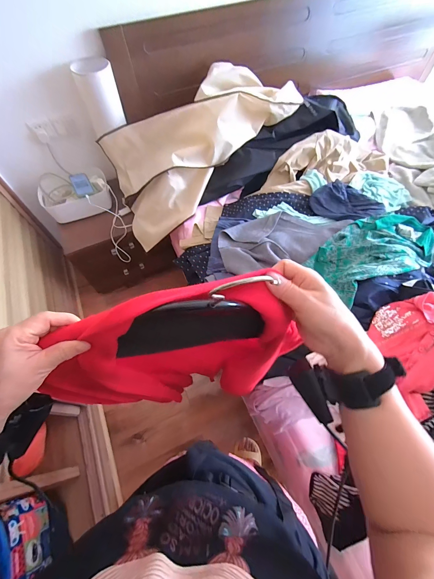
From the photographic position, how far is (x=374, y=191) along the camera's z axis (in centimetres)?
103.9

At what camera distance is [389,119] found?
125.4 centimetres

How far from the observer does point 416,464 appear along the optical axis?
232 millimetres

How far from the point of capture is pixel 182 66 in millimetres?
1026

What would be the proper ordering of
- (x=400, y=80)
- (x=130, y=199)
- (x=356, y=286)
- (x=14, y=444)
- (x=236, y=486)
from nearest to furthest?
(x=14, y=444) < (x=236, y=486) < (x=356, y=286) < (x=130, y=199) < (x=400, y=80)

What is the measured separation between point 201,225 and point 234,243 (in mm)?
180

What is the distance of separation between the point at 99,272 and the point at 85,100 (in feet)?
2.324

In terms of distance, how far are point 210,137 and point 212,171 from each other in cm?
12.1

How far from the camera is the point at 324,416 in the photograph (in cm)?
29.6

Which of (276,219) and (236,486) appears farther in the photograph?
(276,219)

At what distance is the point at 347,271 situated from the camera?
78.8cm

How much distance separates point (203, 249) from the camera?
0.996m

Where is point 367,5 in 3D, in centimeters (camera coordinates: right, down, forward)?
(67.7, -127.5, 116.5)

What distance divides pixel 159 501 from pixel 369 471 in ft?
0.760

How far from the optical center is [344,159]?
43.29 inches

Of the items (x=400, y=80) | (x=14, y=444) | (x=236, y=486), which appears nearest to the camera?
(x=14, y=444)

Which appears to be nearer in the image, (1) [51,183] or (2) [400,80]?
(1) [51,183]

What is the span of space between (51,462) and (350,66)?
2289 mm

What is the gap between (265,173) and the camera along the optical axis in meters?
1.088

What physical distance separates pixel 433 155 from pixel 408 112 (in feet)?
0.893

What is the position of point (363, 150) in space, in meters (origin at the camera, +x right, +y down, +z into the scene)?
(0.652, -0.618, 1.158)

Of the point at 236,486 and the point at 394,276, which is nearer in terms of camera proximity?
the point at 236,486

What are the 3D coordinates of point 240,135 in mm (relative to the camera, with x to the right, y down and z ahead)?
(98, -634, 1071)
